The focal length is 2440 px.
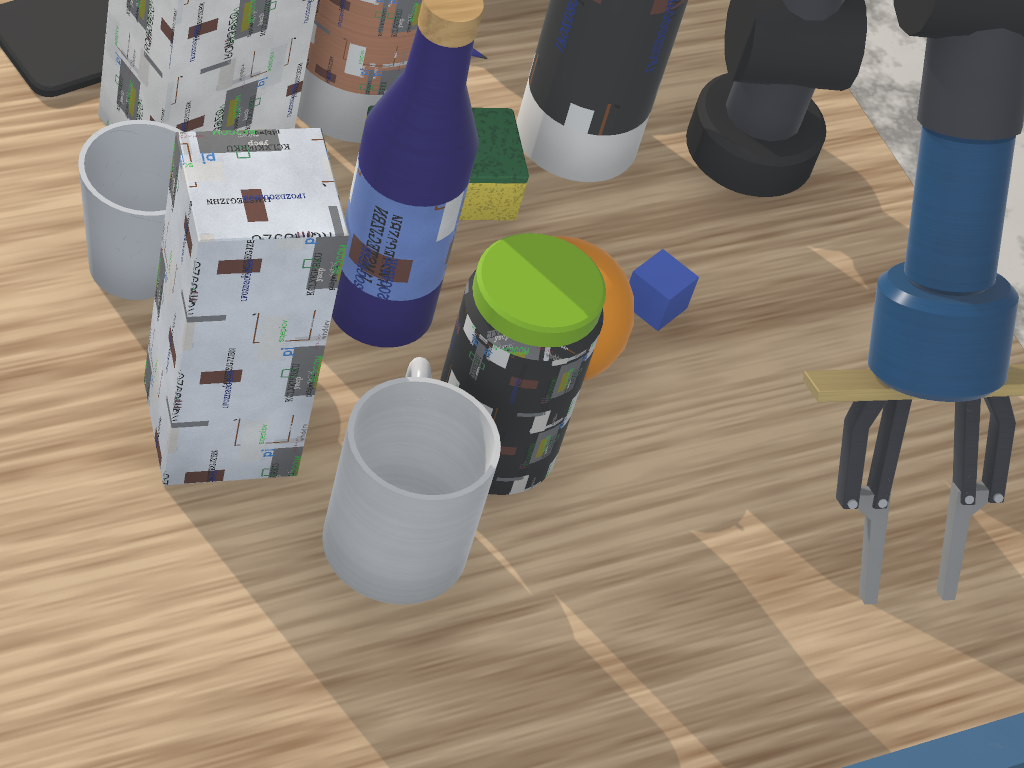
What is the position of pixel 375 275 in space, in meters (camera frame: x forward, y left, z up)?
(1.307, 0.073, 0.058)

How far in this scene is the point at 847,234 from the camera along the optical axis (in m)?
1.480

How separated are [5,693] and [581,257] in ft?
1.165

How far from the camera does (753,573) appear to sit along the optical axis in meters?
1.302

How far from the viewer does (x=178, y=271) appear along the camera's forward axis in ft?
3.859

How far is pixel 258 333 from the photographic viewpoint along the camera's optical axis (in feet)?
3.875

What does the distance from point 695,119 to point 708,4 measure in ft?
0.462

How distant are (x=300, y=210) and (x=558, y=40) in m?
0.307

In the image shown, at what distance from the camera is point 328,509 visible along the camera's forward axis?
4.084 ft

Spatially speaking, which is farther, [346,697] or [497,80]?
[497,80]

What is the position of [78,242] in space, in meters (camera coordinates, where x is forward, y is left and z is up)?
(1.355, 0.241, 0.079)

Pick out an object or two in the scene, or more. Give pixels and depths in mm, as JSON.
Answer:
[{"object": "cup", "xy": [131, 182], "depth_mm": 1337}, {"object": "jar", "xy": [527, 347], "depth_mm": 1207}]

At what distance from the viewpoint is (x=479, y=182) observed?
139.8 centimetres

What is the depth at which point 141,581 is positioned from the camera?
1222 mm

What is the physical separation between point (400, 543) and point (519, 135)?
1.048 feet

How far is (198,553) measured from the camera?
4.068 ft

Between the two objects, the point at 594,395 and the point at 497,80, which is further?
the point at 497,80

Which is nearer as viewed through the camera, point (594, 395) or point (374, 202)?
point (374, 202)
